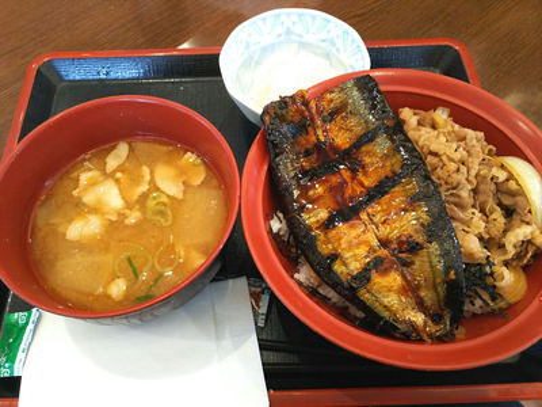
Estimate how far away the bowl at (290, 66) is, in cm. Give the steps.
Edges: (228, 94), (354, 29)
Real span ≈ 10.5 cm
Span in pixels = √((354 - 228)² + (94 - 29)²) = 142 px
Focal length ≈ 420 px
Distance from the camera = focal length · real span / span in pixels = 420 · 10.5 / 142 = 31.1 cm
